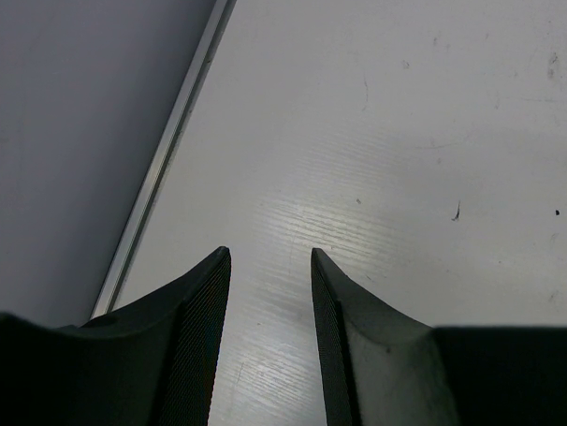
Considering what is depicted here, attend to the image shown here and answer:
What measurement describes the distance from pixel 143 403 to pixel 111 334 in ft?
0.05

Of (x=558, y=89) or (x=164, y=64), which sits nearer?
(x=558, y=89)

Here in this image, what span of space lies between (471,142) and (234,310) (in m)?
0.21

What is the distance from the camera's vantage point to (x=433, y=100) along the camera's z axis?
275 millimetres

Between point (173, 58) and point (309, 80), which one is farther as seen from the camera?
point (173, 58)

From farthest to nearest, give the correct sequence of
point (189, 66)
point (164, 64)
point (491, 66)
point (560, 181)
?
point (189, 66) → point (164, 64) → point (491, 66) → point (560, 181)

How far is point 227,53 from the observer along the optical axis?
30.9 cm

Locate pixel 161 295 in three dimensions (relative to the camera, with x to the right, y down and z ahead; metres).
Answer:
(-0.031, 0.021, 0.094)

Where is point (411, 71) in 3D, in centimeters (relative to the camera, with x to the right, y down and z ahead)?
(9.9, -11.0, 28.2)

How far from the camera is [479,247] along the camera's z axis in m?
0.25

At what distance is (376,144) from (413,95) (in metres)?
0.05

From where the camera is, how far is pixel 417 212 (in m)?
0.26

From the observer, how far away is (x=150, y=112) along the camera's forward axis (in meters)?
0.31

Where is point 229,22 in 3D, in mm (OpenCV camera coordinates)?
(-47, -166, 315)

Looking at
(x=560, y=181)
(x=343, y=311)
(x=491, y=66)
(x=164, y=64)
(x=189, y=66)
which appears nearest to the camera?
(x=343, y=311)

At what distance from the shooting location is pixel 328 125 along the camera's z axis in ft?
0.93

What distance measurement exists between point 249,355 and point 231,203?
112mm

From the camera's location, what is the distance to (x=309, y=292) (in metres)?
0.26

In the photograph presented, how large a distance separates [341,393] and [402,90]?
0.26 meters

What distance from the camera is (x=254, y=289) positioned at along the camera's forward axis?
26.8 centimetres

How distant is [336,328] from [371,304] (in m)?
0.01

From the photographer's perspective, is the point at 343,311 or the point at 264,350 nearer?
the point at 343,311

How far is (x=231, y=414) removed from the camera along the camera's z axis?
0.25 m
